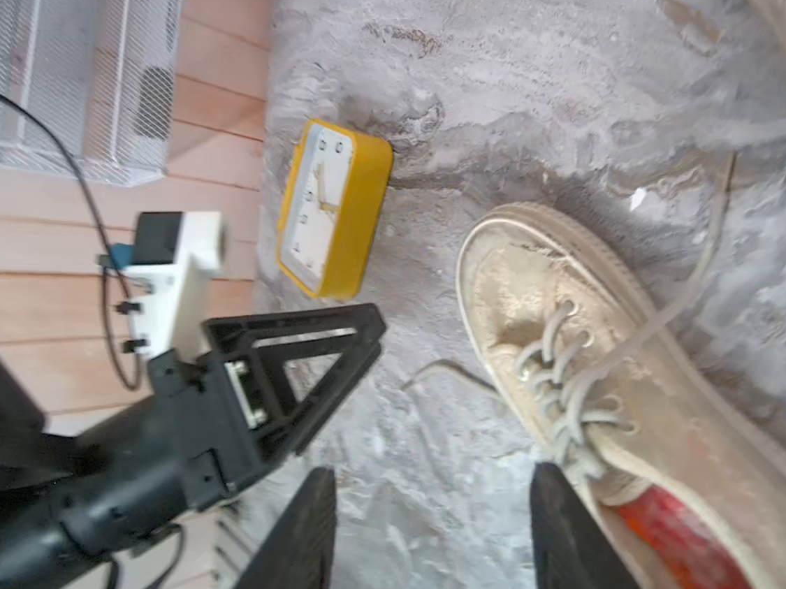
wrist cam says up or down from the gripper axis for the red-orange insole at [661, 520]?
The gripper should go down.
Checking alignment with the yellow clock at [340, 163]: does the arm go left or right?
Easy: left.
Is the red-orange insole at [661, 520] on the left or right of the gripper as seen in the photo?
Looks like right.
How far forward of the tool tip is the yellow clock at [340, 163], along the tool axis?
About 35.6 cm along the axis.
